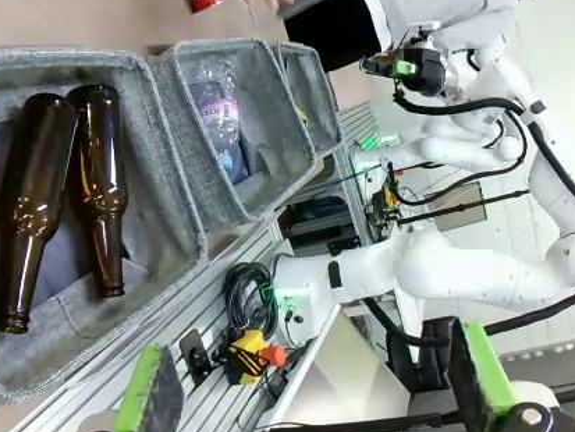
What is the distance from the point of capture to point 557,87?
3.03 m

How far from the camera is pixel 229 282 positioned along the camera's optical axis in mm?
960

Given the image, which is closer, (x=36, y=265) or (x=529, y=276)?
(x=36, y=265)

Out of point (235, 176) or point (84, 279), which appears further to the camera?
point (235, 176)

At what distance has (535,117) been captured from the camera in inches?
35.54

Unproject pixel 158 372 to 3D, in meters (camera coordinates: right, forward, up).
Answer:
(-0.033, 0.122, -0.040)

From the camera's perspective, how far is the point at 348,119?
7.381 feet

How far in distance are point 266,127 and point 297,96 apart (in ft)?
1.04

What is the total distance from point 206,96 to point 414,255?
52.0 cm

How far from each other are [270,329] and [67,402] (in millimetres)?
540

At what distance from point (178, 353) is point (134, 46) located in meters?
0.46

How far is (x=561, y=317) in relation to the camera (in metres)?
3.62

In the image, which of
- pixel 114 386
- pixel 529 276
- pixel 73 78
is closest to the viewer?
pixel 73 78

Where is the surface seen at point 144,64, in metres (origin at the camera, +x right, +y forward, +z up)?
(-0.141, 0.465, 0.148)

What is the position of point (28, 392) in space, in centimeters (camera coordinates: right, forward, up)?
(-16.9, 28.6, -11.5)

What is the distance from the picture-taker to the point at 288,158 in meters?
0.80

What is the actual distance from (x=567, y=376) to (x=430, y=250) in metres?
3.32

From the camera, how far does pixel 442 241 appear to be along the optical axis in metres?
0.99

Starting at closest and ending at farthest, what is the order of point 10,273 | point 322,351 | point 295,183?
point 10,273 < point 295,183 < point 322,351

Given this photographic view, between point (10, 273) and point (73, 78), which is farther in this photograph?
point (73, 78)

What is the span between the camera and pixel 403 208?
276.5 cm

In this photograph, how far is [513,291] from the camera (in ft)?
2.93

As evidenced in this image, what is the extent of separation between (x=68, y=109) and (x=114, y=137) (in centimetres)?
5.5
